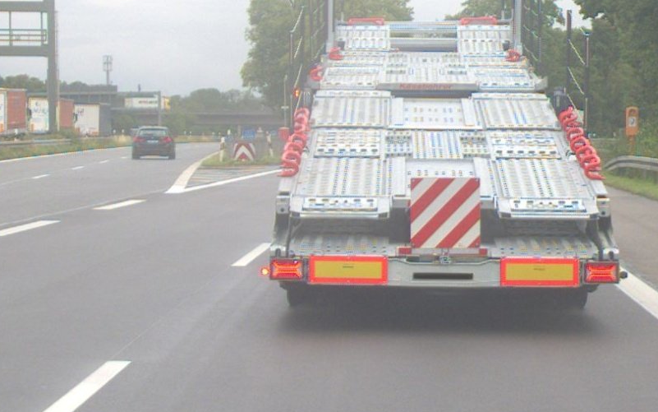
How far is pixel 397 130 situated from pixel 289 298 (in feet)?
16.2

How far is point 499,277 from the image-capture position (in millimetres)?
19517

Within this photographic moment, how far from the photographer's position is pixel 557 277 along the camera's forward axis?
19469 millimetres

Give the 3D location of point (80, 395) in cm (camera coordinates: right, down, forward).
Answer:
(-132, 100, 1503)

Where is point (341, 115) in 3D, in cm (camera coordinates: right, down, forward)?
(10, -79, 2456)

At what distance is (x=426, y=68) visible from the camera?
97.6 feet

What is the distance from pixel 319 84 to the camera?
26144 millimetres

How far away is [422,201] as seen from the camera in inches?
786

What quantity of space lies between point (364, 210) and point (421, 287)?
676mm

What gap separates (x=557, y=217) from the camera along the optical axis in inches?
769

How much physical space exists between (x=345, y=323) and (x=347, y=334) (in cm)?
46

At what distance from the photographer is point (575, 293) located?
766 inches

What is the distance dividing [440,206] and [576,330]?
1.31m

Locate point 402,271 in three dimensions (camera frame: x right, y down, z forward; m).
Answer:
(0.51, 0.45, 19.54)

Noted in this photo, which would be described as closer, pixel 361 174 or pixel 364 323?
pixel 364 323

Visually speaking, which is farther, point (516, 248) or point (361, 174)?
point (361, 174)

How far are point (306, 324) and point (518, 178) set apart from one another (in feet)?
6.35

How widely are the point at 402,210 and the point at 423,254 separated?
39 cm

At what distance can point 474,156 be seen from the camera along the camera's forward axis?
877 inches

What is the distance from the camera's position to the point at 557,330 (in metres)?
19.6
